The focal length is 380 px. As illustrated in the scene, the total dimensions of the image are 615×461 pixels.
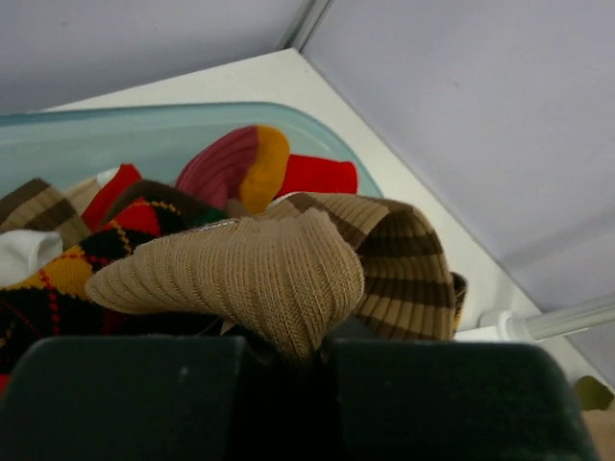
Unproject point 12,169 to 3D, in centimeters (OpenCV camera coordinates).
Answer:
(-14.9, -3.2, 18.8)

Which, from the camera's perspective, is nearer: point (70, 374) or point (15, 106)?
point (70, 374)

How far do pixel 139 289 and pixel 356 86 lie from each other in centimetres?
50.0

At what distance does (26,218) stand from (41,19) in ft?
0.56

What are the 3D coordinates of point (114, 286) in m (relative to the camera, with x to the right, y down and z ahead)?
(-0.057, 0.016, 0.111)

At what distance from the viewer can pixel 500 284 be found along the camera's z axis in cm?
49.3

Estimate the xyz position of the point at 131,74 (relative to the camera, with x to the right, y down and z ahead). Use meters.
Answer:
(-0.178, -0.158, 0.375)

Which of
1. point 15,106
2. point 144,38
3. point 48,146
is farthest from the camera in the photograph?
point 144,38

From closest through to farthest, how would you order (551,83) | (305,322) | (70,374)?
(70,374), (305,322), (551,83)

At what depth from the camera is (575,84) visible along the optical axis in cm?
39.9

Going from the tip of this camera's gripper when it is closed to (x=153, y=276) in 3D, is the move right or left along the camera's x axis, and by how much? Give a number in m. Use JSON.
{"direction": "left", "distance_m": 0.037}

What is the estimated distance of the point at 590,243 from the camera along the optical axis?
0.47 m

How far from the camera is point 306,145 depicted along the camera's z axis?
291mm

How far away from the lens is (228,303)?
0.08 m

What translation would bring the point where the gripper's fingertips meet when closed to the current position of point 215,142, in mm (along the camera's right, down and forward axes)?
(-53, -73, 82)

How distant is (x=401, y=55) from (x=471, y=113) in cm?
11.7

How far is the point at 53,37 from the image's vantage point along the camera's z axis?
0.29 metres

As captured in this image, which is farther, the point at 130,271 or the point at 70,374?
the point at 130,271

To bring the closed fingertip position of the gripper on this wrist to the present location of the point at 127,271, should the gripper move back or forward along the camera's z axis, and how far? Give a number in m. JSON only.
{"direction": "back", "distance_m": 0.043}

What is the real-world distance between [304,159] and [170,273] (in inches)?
7.66

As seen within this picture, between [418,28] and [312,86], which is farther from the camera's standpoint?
[312,86]

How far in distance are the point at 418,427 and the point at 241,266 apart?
5.7cm

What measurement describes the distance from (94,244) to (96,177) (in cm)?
8.8

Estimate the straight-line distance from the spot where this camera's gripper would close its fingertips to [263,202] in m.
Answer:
0.10

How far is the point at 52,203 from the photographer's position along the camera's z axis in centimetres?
19.7

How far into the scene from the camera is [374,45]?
49.4 centimetres

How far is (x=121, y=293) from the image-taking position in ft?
0.36
